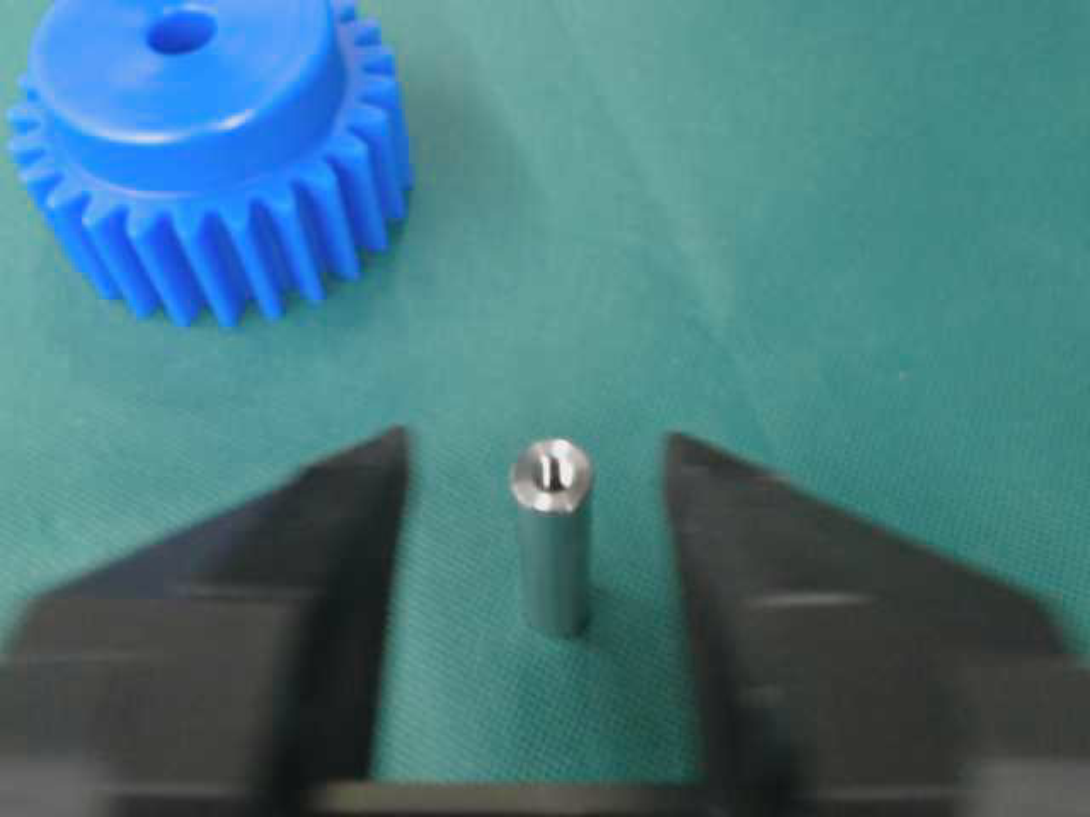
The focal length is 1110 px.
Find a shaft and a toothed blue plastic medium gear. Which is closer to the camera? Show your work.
Shaft: pixel (549, 537), depth ≈ 15.7 cm
Toothed blue plastic medium gear: pixel (213, 143), depth ≈ 20.1 cm
Comparison: 15.7 < 20.1
Closer: shaft
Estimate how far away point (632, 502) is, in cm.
20.4
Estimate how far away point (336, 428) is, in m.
0.215
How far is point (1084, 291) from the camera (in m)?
0.226
